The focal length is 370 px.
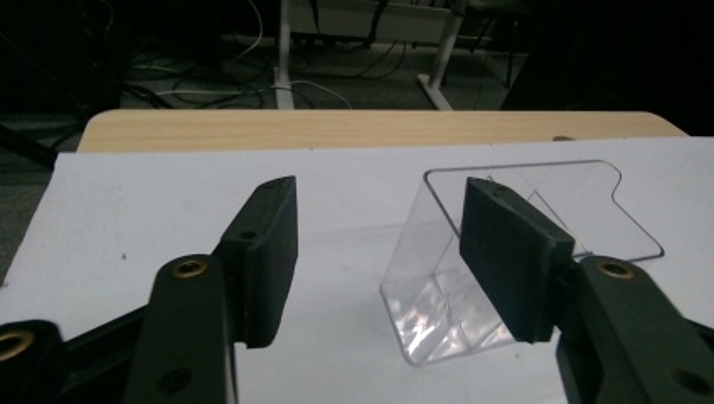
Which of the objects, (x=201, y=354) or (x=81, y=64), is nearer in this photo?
(x=201, y=354)

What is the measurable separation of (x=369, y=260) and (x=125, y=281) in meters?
0.16

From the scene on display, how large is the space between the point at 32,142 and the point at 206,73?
2.566 feet

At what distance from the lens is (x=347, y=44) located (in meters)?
1.99

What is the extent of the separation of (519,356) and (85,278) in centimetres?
27.4

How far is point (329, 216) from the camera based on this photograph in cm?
29.0

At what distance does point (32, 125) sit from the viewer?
1195 mm

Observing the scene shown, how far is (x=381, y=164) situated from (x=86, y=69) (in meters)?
1.25

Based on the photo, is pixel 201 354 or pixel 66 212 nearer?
pixel 201 354

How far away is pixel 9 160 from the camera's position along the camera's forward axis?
1074 mm

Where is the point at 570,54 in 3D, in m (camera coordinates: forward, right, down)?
(1.177, 0.690, -0.480)

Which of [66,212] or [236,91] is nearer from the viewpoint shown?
[66,212]

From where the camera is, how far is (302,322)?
0.738 feet

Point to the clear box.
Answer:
[470, 278]

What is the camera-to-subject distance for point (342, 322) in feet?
0.75

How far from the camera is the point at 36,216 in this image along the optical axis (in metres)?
0.24

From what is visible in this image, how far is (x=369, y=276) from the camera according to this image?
0.26 metres

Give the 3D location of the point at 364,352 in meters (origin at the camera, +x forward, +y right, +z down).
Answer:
(0.218, 0.004, 0.090)
